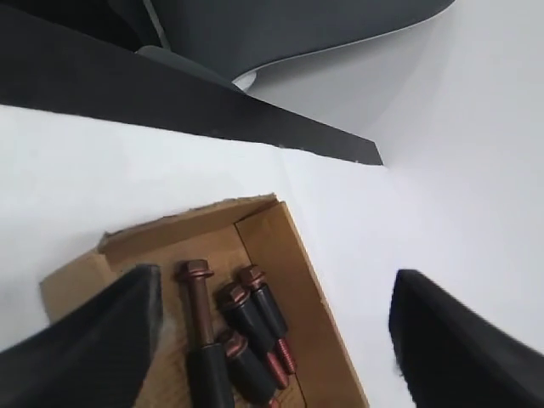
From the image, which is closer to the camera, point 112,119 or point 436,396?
point 436,396

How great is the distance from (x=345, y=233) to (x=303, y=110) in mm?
417

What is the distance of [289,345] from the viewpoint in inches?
10.83

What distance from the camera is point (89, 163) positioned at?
0.726 feet

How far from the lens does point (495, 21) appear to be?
64.9 cm

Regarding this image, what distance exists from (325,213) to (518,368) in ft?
1.23

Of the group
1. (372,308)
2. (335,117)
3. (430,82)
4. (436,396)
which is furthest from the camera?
(335,117)

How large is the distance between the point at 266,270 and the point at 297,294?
2.7 cm

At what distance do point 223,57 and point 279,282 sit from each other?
1.712 ft

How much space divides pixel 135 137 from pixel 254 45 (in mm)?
482

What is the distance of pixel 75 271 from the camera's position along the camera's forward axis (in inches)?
6.22

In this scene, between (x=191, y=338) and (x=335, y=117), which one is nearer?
(x=191, y=338)

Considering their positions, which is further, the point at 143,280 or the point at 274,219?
the point at 274,219

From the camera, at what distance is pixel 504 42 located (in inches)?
25.28

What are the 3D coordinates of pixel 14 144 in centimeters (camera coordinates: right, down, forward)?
(-11.7, -1.9, 19.2)

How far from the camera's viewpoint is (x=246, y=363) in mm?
228

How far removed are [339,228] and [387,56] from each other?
41.4 centimetres

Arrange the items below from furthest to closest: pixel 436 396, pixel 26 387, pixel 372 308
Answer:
pixel 372 308
pixel 436 396
pixel 26 387

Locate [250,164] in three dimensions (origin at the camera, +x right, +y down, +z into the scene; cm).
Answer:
(-1.9, -1.8, 35.6)

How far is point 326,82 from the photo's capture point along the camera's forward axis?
804 millimetres

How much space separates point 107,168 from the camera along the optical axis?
230 mm

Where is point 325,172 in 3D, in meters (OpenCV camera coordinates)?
(0.062, -0.015, 0.492)

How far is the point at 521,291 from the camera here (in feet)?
2.07
